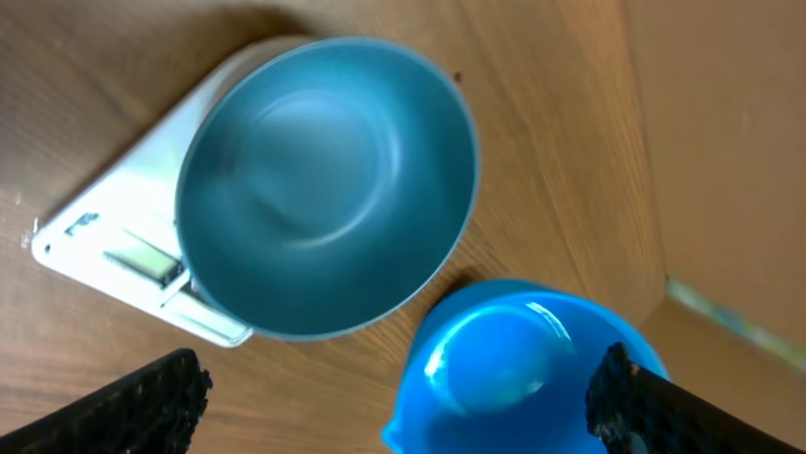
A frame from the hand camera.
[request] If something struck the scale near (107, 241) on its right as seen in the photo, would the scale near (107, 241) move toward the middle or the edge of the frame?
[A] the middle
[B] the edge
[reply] B
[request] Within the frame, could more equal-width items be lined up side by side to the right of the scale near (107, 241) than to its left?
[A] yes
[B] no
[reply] A
